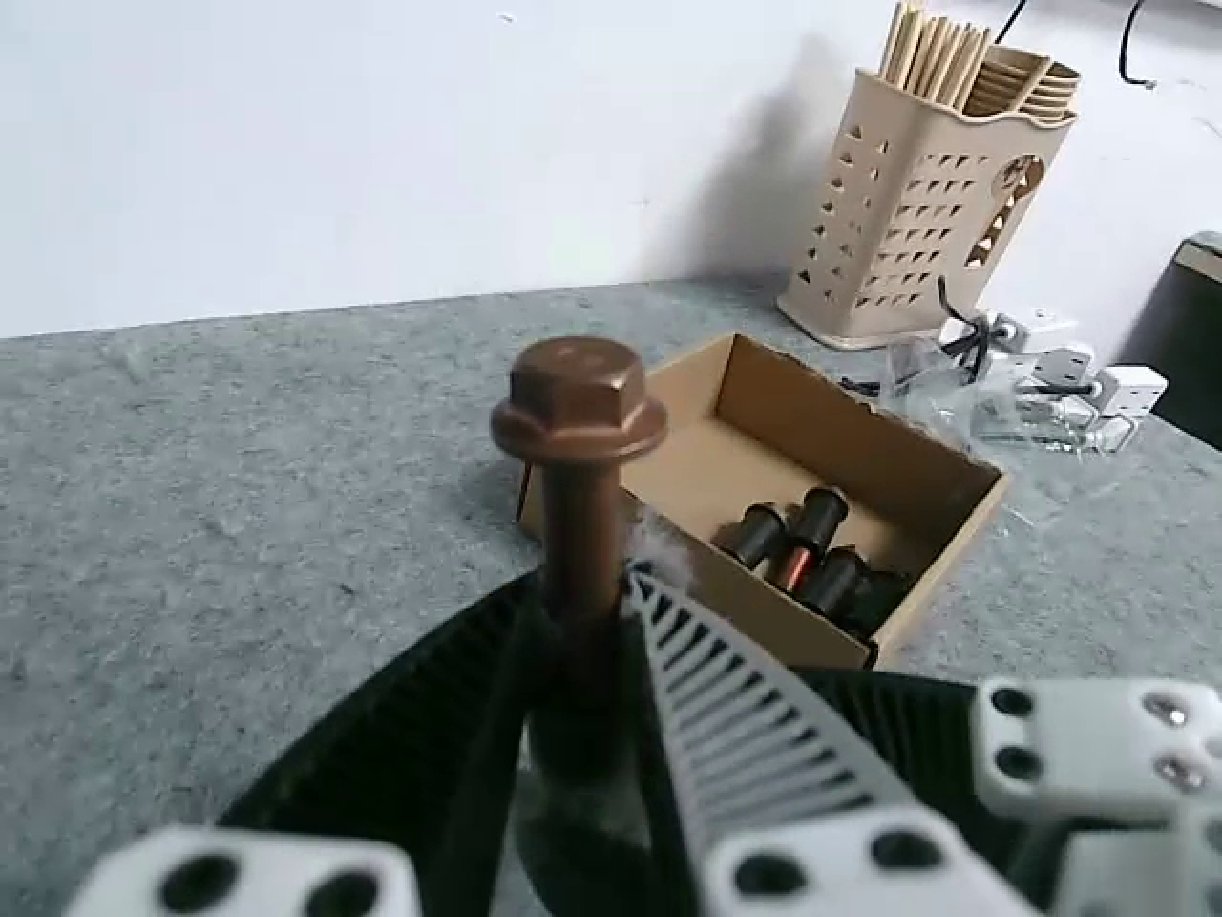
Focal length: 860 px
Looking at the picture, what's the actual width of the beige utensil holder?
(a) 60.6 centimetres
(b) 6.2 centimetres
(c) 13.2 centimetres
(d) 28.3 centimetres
(c) 13.2 centimetres

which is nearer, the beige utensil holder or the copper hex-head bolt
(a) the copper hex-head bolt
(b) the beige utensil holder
(a) the copper hex-head bolt

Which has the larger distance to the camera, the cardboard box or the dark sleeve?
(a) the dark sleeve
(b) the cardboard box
(b) the cardboard box

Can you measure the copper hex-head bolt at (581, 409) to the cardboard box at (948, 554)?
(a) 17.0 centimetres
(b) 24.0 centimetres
(b) 24.0 centimetres

